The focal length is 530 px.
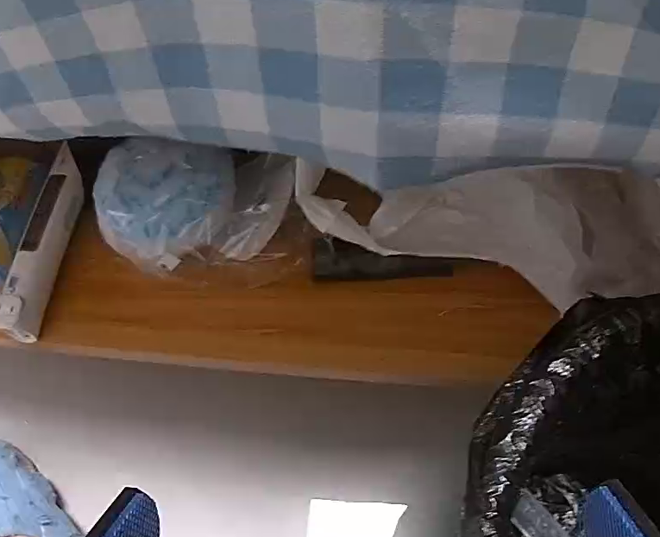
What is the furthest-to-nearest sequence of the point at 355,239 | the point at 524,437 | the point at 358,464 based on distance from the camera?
1. the point at 358,464
2. the point at 355,239
3. the point at 524,437

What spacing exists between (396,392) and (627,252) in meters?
0.27

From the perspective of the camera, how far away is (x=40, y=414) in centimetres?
47.2

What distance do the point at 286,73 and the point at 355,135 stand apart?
2.4 cm

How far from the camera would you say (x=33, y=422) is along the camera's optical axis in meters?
0.47

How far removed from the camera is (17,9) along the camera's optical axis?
0.353 ft

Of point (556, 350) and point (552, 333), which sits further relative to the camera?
point (552, 333)

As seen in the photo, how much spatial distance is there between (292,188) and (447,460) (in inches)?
10.95

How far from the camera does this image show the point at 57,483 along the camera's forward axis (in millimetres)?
437

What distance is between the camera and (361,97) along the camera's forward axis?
0.12 meters

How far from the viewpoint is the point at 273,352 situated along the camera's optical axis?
0.33 m

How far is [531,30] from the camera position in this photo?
105 mm

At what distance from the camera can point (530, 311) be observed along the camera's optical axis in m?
0.33

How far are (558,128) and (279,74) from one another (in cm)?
7.2

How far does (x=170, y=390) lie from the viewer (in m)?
0.48

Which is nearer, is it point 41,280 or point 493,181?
point 493,181

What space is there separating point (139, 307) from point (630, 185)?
0.31 meters

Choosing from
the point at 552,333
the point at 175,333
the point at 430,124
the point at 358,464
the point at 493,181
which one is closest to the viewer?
the point at 430,124

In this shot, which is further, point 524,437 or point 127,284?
point 127,284

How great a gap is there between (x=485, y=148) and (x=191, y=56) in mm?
79

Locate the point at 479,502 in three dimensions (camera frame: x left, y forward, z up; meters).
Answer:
(-0.057, 0.182, -0.088)

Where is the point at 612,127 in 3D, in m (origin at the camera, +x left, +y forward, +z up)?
(-0.074, 0.125, 0.040)

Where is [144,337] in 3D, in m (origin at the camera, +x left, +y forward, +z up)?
(0.124, 0.338, -0.043)
